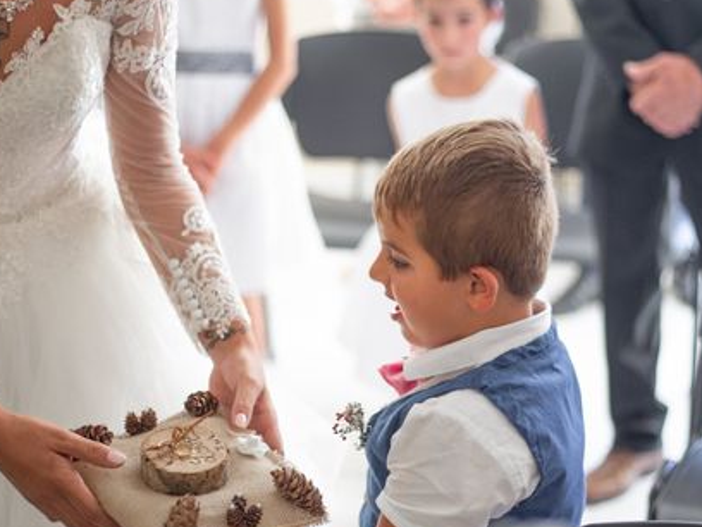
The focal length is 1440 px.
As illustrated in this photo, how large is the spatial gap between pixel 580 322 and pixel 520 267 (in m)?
3.49

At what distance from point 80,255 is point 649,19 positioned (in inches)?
67.3

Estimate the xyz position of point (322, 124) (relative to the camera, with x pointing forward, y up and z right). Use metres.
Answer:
(4.71, 0.45, -0.09)

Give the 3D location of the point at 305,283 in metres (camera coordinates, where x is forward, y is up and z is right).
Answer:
(5.28, -0.07, -0.17)

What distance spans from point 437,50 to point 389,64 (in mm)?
573

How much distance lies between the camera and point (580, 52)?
4621 millimetres

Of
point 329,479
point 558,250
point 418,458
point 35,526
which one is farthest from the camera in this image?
point 558,250

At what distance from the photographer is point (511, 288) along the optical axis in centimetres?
154

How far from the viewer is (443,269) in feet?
5.02

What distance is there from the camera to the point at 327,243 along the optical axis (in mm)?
4413

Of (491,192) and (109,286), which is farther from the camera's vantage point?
(109,286)

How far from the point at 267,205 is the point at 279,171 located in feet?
0.54

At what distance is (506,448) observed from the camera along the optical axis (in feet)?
4.82

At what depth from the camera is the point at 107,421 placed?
6.75ft

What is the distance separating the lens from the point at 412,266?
1546 mm

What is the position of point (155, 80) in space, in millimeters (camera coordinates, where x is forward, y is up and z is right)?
(2019, 254, -271)

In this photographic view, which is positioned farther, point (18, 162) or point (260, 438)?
point (18, 162)

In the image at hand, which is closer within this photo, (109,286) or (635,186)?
(109,286)

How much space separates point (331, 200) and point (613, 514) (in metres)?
1.72

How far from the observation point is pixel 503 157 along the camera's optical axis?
1533 mm

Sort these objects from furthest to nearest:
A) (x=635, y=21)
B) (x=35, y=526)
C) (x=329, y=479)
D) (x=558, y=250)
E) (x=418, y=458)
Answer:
(x=558, y=250), (x=635, y=21), (x=329, y=479), (x=35, y=526), (x=418, y=458)

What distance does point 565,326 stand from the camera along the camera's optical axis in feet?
16.1

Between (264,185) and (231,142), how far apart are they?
16 cm
